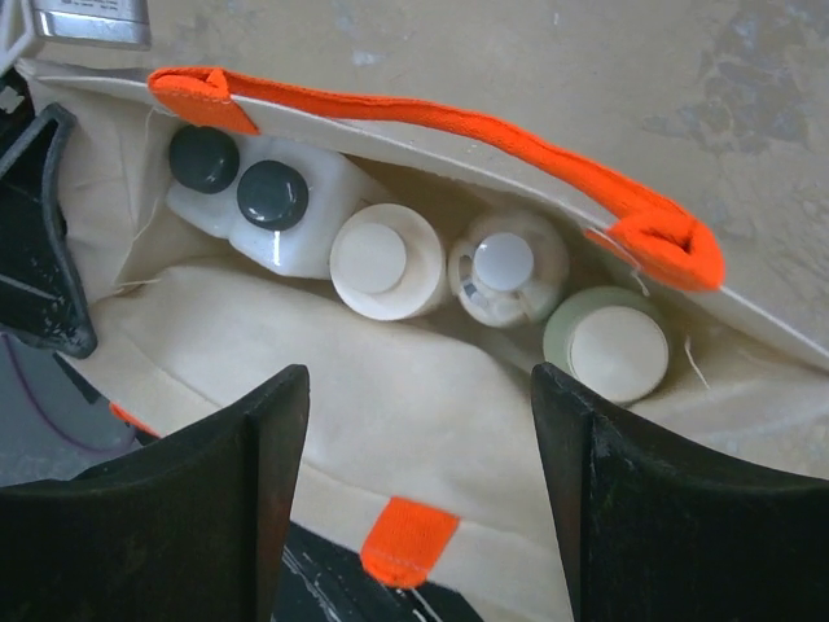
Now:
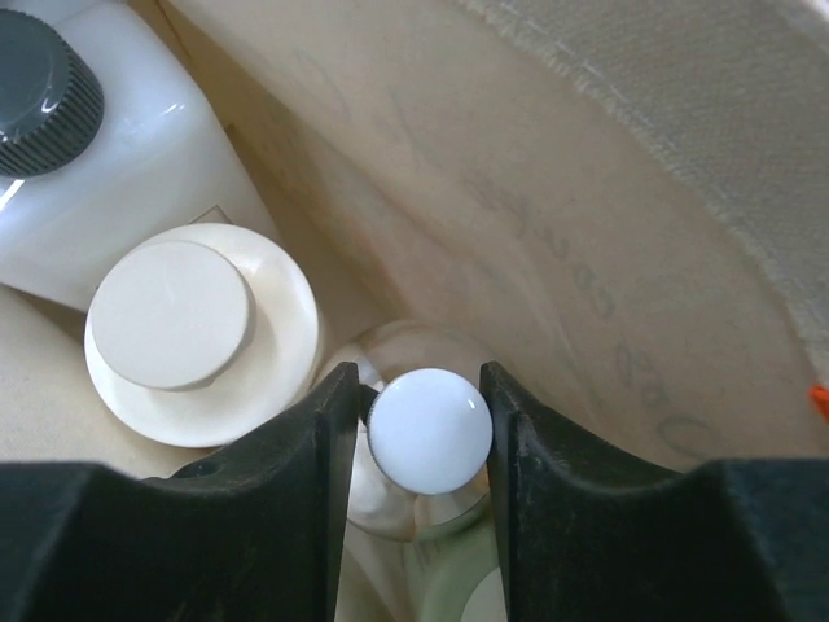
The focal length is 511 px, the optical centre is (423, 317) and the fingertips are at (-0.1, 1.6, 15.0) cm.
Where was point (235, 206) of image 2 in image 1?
[370, 194]
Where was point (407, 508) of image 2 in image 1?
[517, 305]
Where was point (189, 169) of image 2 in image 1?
[346, 190]
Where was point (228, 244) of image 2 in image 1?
[379, 216]
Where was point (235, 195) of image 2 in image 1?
[368, 188]
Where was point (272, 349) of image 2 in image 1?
[420, 257]
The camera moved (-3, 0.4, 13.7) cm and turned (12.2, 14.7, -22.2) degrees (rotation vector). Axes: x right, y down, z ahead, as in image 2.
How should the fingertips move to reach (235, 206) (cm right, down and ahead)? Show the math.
Match in image 1: (370, 194)
Lens distortion: small
Corrected for the turn = (370, 194) rotated by (-12.2, -14.7, 22.2) degrees = (270, 263)
Disparity in y = 263 - 206 = 57 px
Pixels from centre = 263 - 317 = -54 px
Depth = (focal length × move down - pixels from centre × move ahead) / disparity = (511 × 0.4 - (-54) × 13.7) / 57 = (204.4 - (-739.8)) / 57 = 944.2 / 57 = 16.6 cm
Right of the camera = (x - centre x) × depth / focal length = (235 - 423) × 16.6 / 511 = -6.1 cm
Down from the camera = (y - centre y) × depth / focal length = (206 - 317) × 16.6 / 511 = -3.6 cm
Offset = (right, down, depth) - fingertips = (-6.1, -3.6, 16.6) - (-0.1, 1.6, 15.0) = (-6.0, -5.2, 1.6) cm
Would the fingertips close on that exact spot? no
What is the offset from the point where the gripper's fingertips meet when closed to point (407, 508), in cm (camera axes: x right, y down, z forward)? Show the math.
Match in image 1: (517, 305)
Lens distortion: small
Corrected for the turn = (517, 305) rotated by (-12.2, -14.7, 22.2) degrees = (364, 424)
Disparity in y = 424 - 508 = -84 px
Pixels from centre = 424 - 317 = 107 px
Depth = (focal length × move down - pixels from centre × move ahead) / disparity = (511 × 0.4 - 107 × 13.7) / (-84) = (204.4 - 1465.9) / (-84) = -1261.5 / (-84) = 15.0 cm
Right of the camera = (x - centre x) × depth / focal length = (407 - 423) × 15.0 / 511 = -0.5 cm
Down from the camera = (y - centre y) × depth / focal length = (508 - 317) × 15.0 / 511 = 5.6 cm
Offset = (right, down, depth) - fingertips = (-0.5, 5.6, 15.0) - (-0.1, 1.6, 15.0) = (-0.4, 4.0, 0.0) cm
Would the fingertips close on that exact spot? no
